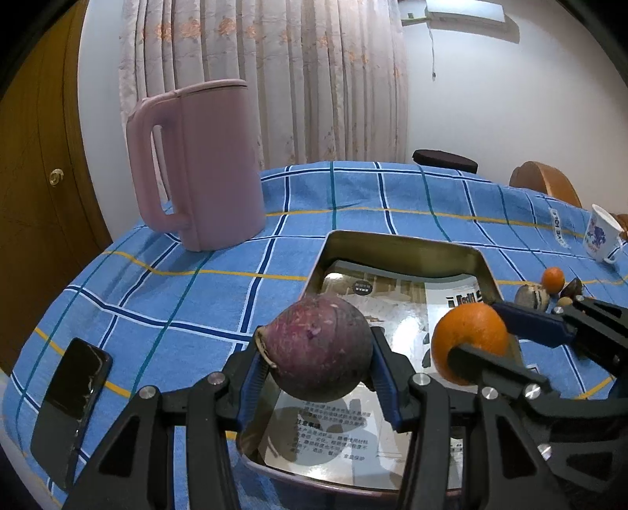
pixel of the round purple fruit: (318, 345)
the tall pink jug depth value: 9.4 inches.
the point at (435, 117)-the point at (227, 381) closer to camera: The point at (227, 381).
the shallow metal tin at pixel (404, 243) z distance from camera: 8.3 inches.
